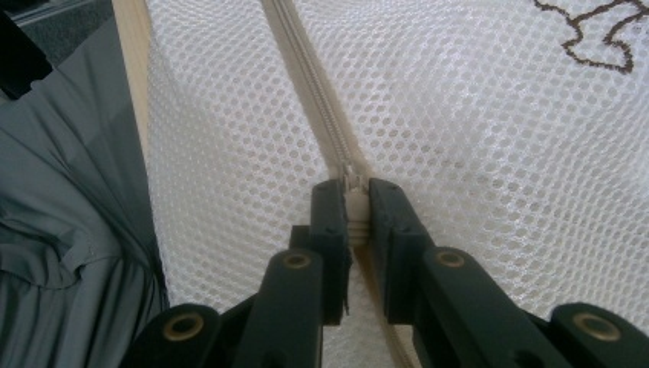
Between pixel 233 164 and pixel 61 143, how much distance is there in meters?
0.20

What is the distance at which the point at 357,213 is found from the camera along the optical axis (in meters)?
0.09

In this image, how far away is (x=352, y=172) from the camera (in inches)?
3.89

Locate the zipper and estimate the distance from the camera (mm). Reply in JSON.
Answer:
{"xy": [306, 69], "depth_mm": 119}

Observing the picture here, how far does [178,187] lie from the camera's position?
11.5 cm

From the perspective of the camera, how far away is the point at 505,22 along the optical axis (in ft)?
0.38

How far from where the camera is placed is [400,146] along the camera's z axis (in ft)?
0.33

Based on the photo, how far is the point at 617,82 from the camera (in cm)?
9.7

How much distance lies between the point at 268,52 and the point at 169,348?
0.338 feet

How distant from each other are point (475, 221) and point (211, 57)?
4.16 inches

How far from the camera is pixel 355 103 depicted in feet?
0.36

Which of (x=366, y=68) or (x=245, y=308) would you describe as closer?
(x=245, y=308)

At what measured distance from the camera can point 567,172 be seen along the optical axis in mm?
95

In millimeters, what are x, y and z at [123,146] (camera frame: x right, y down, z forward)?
(-147, -27, 242)

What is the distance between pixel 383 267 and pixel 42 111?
284 mm

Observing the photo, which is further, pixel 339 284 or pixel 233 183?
pixel 233 183

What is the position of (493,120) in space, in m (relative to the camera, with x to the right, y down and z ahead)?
(0.050, -0.019, 0.097)

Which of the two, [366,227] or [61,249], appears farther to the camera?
[61,249]
